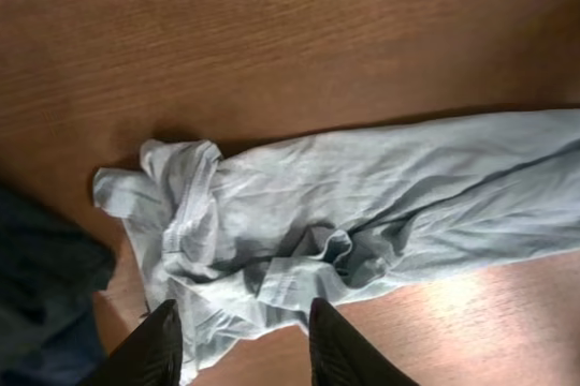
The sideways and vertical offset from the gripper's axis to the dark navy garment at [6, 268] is 17.2 centimetres left and 8.4 centimetres down.
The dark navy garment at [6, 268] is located 22.9 centimetres from the end effector's fingertips.
